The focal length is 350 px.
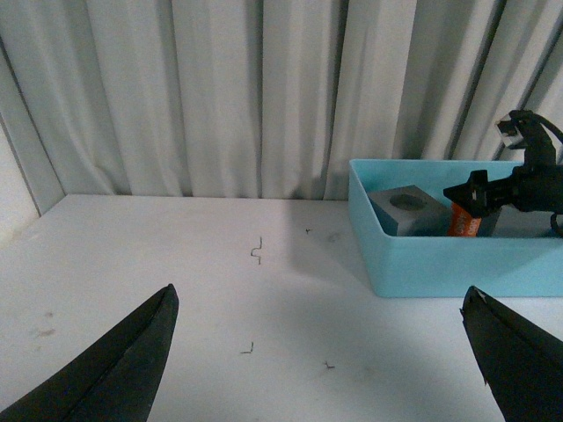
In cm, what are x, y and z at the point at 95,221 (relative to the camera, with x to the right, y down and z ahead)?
(-32.5, 1.0, 61.2)

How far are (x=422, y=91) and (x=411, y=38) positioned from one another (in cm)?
8.9

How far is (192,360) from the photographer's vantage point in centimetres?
38.3

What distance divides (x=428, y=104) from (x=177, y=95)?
1.380 ft

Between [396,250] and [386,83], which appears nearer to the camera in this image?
[396,250]

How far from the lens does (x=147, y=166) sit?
2.119 feet

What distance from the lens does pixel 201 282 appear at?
1.607 ft

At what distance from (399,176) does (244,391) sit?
0.438 metres

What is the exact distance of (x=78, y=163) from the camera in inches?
25.38

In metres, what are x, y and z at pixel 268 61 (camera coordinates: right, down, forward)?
(-0.019, -0.236, 0.532)

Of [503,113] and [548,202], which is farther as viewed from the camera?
[503,113]

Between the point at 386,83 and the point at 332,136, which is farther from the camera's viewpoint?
the point at 332,136

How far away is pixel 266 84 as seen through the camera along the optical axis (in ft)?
1.817

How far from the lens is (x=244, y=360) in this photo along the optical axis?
384mm

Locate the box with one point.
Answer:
[457,265]

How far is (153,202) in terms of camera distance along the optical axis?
0.672 metres

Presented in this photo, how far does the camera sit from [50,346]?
0.395 meters

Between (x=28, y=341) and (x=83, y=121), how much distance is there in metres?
0.373
